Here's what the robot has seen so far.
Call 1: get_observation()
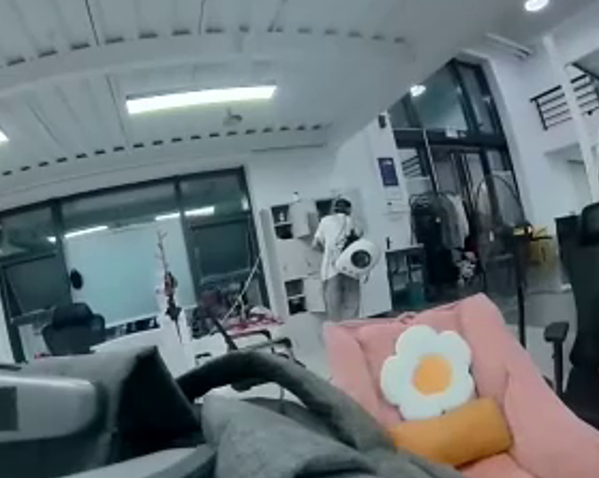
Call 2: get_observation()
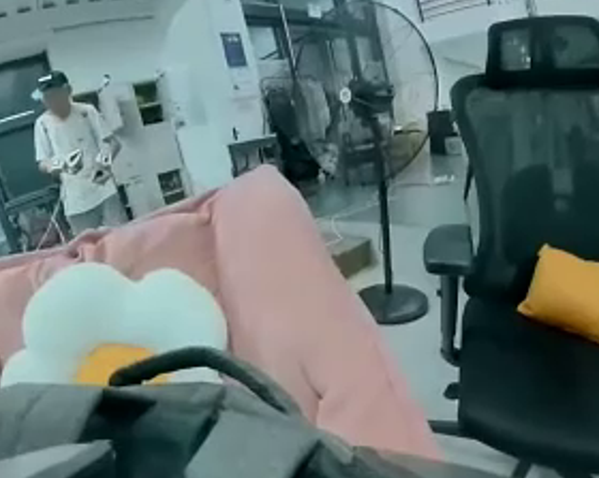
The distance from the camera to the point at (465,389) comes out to 0.60 m.
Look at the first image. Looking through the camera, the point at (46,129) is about 2.60 m away.
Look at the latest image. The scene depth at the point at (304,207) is 0.44 m.
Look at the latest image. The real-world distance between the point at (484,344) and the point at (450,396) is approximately 0.15 m.
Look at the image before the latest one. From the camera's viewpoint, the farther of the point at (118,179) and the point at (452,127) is the point at (452,127).
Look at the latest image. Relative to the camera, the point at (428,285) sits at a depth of 1.92 m.
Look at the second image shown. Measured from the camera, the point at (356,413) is 0.31 m away.
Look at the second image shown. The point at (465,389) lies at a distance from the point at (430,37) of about 8.21 m.
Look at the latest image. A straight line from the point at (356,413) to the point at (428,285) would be 1.77 m long.
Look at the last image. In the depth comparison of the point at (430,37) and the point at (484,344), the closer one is the point at (484,344).
